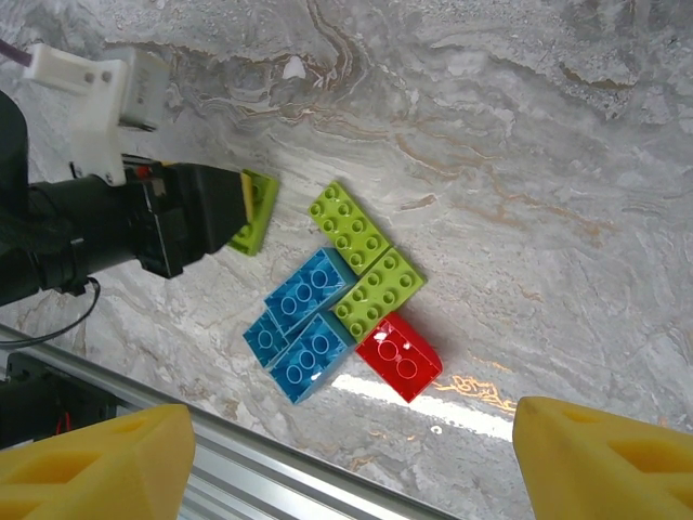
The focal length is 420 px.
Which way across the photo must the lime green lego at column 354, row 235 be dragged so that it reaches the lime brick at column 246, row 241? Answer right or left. Left
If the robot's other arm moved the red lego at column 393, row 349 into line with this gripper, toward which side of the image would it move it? Left
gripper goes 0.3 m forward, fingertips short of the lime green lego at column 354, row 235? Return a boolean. False
